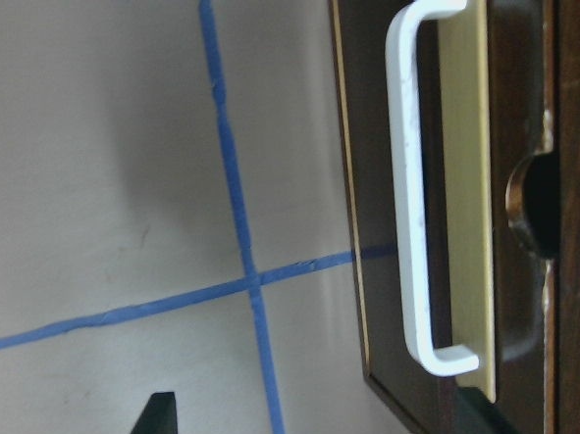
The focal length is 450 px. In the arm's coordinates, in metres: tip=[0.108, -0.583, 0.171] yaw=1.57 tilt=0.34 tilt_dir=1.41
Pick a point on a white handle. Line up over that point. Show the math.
White handle: pixel (406, 187)
Where the gripper would land: (213, 280)
Error right in the image ≈ 0.066 m
Error up in the image ≈ 0.072 m
Image right, in the arm's axes = (cos(yaw), sin(yaw)) = (cos(1.57), sin(1.57)) = (0.001, 1.000)
Image up, in the arm's axes = (-sin(yaw), cos(yaw)) = (-1.000, 0.001)
Move = error right × image right + error up × image up = 0.066 × (0.001, 1.000) + 0.072 × (-1.000, 0.001) = (-0.072, 0.066) m
Target = tip + move = (0.108, -0.583) + (-0.072, 0.066) = (0.036, -0.517) m
Distance to move = √((-0.072)² + 0.066²) = 0.098 m
Already lined up (within 0.02 m)? 0.098 ≥ 0.02, so no
